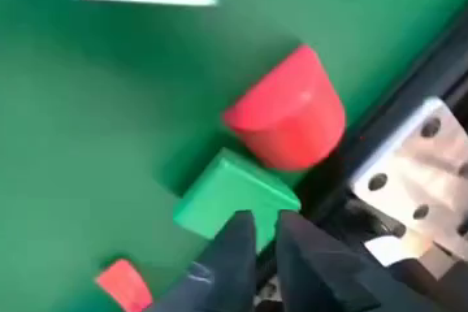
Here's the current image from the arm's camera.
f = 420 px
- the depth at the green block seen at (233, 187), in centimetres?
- It's roughly 16.4 cm from the lens.
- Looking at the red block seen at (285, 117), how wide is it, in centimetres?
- I'd estimate 3.9 cm.
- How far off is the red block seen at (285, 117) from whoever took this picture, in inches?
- I'd estimate 6.0 in.
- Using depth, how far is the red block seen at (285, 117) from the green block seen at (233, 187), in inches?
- Estimated: 1.4 in.
